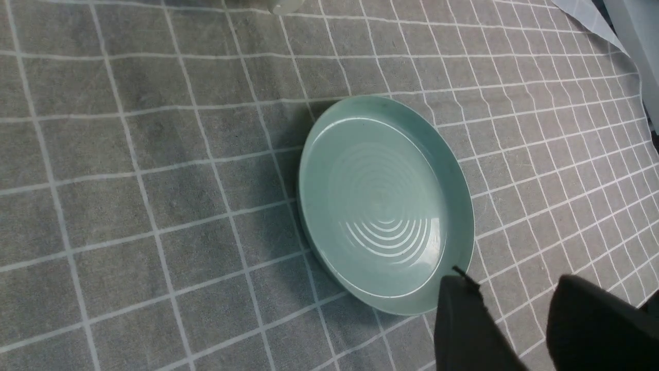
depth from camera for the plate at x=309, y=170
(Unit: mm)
357 mm.
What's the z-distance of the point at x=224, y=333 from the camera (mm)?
290 mm.
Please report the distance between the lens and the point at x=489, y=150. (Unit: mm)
534 mm.
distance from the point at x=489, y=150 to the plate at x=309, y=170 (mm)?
267 mm.
